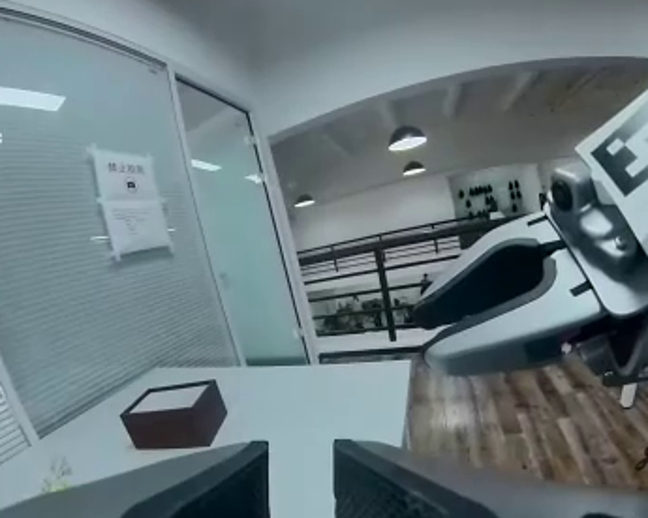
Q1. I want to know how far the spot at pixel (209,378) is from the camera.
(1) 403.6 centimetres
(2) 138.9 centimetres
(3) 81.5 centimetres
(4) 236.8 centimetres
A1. 3

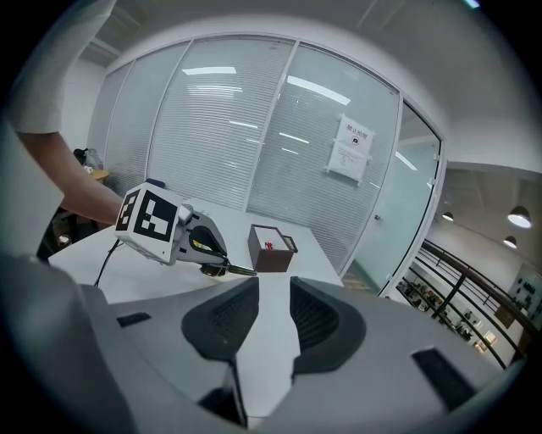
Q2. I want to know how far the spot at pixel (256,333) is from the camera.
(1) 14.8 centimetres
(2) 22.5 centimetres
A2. 2

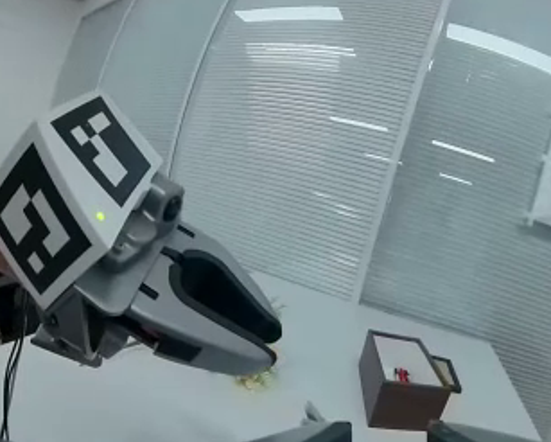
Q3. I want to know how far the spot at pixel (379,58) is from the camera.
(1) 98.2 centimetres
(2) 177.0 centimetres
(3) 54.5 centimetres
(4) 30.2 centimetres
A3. 1

